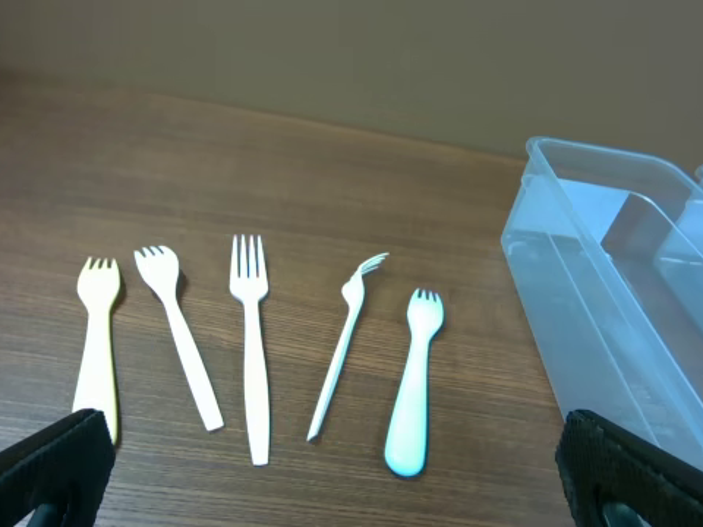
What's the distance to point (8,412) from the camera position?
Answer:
9.5 in.
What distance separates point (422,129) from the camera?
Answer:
23.9 in.
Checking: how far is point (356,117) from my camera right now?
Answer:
23.7 in.
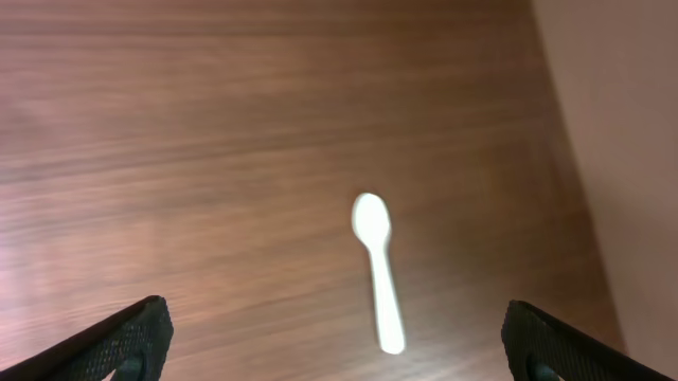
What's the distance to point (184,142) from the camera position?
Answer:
12.5 in.
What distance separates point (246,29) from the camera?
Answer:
13.6 in.
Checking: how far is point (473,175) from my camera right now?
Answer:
15.4 in.
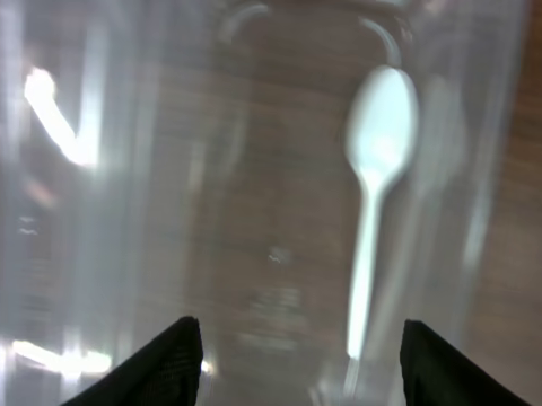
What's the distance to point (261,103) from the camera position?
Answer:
8.5 in.
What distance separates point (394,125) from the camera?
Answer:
8.0 in.
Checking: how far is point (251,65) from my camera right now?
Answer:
8.5 in.
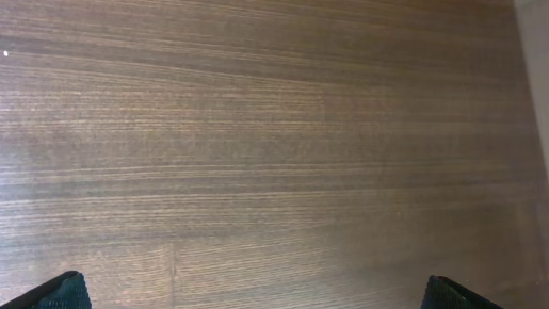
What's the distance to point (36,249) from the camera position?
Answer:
10.7 in.
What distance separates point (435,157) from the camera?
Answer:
16.5 in.
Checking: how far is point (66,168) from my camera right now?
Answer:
11.4 in.
